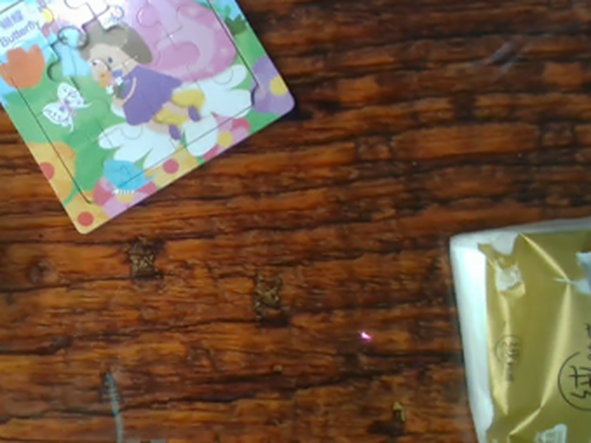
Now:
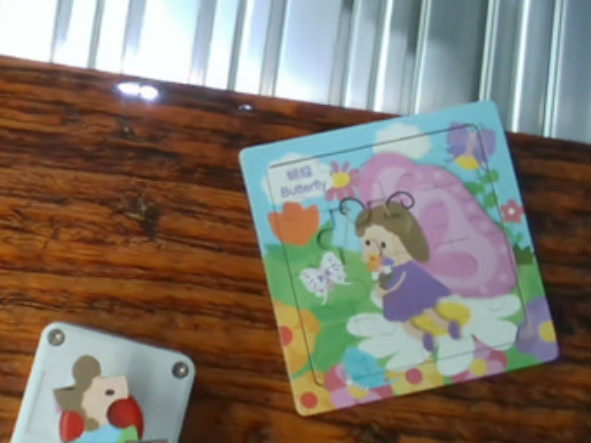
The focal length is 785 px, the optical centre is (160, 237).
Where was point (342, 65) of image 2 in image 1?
out of view
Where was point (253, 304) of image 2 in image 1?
[12, 153]
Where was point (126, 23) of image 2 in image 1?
out of view
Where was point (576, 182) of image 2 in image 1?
out of view
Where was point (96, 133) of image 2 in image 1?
out of view
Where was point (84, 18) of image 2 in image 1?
out of view
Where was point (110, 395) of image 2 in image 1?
out of view
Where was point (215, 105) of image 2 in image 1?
out of view
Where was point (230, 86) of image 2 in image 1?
out of view
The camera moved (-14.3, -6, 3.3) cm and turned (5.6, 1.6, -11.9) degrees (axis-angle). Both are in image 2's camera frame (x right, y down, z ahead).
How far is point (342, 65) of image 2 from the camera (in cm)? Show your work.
Match in image 1: out of view, so can't triangulate
Depth ≈ 44.8 cm
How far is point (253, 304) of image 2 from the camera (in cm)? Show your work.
Match in image 1: (12, 153)
Lens distortion: small
With the camera's turn undone = (12, 153) rotated by (-5.6, -1.6, 11.9) degrees = (3, 198)
Shift in x = 3 - 253 = -250 px
Pixels from centre = 3 - 160 = -157 px
Depth = (focal length * move right - pixels from centre * move ahead) / shift = (785 * (-14.3) - (-157) * 3.3) / (-250) = (-11225.5 - (-518.1)) / (-250) = -10707.4 / (-250) = 42.8 cm
